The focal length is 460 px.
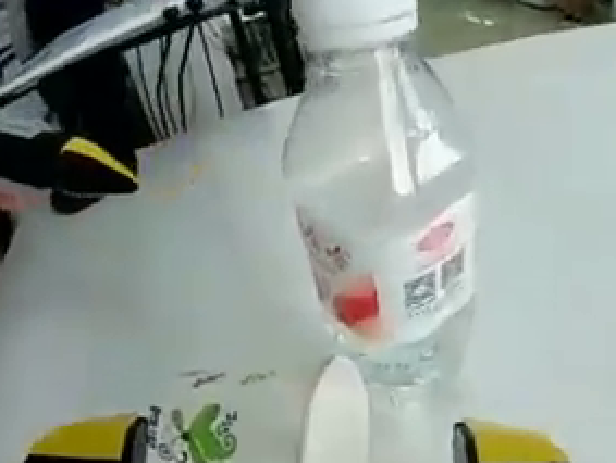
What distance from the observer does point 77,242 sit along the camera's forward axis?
375mm

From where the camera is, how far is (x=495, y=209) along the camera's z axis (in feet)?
0.97

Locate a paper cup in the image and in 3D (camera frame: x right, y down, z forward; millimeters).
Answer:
[255,461], at (-16, 72, 129)

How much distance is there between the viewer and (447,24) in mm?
3148

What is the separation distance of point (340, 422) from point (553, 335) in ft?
0.41

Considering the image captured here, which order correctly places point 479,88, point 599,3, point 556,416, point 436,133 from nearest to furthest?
point 436,133, point 556,416, point 479,88, point 599,3

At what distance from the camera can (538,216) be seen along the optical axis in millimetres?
279

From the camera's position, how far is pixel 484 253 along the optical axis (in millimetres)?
265

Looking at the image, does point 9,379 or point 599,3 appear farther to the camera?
point 599,3

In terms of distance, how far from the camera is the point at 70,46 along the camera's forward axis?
42.4 cm

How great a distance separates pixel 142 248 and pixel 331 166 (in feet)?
0.85

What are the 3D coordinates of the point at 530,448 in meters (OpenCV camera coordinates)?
(0.051, 0.050, 0.088)

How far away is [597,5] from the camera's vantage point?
8.441 feet

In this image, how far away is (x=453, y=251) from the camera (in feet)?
0.44

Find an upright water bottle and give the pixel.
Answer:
(382, 185)

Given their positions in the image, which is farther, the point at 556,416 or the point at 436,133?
the point at 556,416

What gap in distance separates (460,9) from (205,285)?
3.97 meters

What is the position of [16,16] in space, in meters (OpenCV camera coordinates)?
(-2.340, -1.738, 2.854)

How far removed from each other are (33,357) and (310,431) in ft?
0.78
